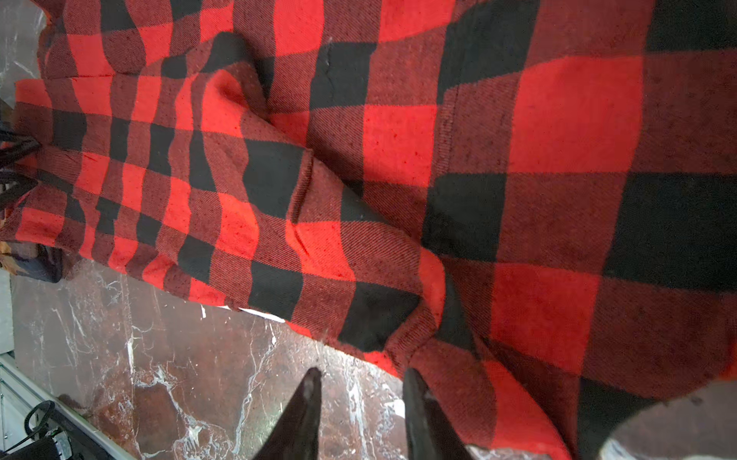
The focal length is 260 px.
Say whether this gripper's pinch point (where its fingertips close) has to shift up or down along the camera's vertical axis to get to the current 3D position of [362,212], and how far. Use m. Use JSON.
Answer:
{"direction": "up", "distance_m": 0.059}

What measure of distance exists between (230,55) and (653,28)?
8.03 inches

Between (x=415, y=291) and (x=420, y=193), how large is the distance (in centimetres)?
4.9

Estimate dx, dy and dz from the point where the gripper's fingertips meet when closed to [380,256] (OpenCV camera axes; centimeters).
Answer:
(1.1, -3.9, 2.9)

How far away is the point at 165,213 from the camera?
8.84 inches

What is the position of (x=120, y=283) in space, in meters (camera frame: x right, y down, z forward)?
(-0.264, 0.053, 0.288)

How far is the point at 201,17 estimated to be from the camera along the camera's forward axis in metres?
0.203

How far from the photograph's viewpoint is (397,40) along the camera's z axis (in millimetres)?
136

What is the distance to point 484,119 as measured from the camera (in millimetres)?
116

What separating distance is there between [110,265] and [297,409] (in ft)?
1.035

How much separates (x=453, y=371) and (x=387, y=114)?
12.0 cm

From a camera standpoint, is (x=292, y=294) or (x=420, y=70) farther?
(x=292, y=294)

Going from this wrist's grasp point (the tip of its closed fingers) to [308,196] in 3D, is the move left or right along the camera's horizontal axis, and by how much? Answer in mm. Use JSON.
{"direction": "left", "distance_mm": 25}

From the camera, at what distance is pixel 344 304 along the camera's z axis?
0.476ft

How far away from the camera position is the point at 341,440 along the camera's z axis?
171 millimetres

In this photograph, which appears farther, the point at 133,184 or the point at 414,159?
the point at 133,184

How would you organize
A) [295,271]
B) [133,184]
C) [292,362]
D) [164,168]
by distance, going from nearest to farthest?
[295,271] → [292,362] → [164,168] → [133,184]

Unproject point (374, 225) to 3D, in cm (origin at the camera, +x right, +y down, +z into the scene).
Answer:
(0.7, -0.3, 12.3)

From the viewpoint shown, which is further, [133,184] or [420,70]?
[133,184]

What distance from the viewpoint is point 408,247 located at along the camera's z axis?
0.119 m

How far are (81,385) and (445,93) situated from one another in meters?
0.533

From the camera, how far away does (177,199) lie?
0.213m

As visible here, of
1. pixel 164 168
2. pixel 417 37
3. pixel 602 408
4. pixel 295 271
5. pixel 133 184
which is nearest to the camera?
pixel 602 408

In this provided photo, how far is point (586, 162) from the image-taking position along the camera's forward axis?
10.2 centimetres

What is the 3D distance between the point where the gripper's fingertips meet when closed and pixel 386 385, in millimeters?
75

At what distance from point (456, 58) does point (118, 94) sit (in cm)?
31.2

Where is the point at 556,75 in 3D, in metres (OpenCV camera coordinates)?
(0.077, -0.057, 0.101)
